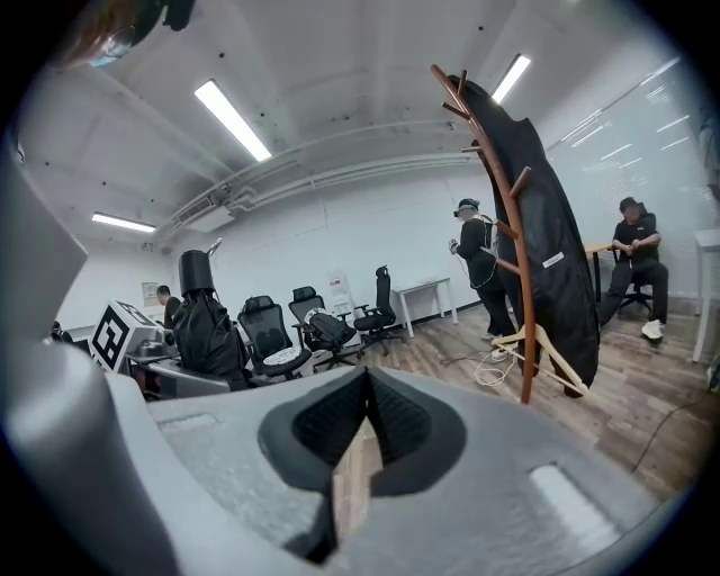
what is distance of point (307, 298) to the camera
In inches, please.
96.0 inches
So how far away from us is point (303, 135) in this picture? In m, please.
2.433 metres
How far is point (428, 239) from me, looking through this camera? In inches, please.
120.7 inches
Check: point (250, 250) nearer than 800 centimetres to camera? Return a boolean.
true
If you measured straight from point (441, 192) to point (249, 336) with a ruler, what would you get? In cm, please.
405.7 centimetres
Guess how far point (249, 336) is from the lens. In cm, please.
171.7 centimetres
